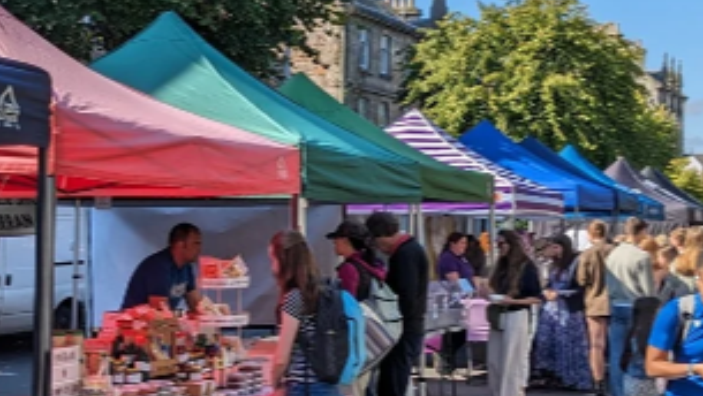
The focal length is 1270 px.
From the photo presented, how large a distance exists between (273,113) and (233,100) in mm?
307

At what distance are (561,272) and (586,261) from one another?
2334 millimetres

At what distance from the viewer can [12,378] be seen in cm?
1435

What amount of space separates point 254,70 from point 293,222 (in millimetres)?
15319

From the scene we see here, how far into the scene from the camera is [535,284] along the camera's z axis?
12.6m

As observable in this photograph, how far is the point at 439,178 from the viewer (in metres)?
11.3

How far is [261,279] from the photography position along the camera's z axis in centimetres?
1451

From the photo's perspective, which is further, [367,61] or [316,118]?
[367,61]

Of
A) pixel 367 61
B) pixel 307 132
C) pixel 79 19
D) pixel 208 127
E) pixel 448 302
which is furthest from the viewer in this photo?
pixel 367 61

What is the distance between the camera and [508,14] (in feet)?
145

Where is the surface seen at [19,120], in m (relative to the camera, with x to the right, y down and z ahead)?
(-1.28, -0.30, 4.91)

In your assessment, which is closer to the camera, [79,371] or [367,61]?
[79,371]

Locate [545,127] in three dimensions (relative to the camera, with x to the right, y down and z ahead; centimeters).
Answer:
(647, -235, 4257)

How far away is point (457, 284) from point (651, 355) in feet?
25.7

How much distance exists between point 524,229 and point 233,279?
29023 millimetres

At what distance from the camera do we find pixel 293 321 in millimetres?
6110

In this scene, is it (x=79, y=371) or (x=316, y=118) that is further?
(x=316, y=118)

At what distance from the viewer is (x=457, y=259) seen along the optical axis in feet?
48.9

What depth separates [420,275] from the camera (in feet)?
31.3

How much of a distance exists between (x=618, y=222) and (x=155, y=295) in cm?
2104

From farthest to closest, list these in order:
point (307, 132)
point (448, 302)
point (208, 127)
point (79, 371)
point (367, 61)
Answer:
1. point (367, 61)
2. point (448, 302)
3. point (307, 132)
4. point (208, 127)
5. point (79, 371)

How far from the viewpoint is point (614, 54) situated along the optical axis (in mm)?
44226

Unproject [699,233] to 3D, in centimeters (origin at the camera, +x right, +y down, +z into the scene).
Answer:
(259, 27, 947)
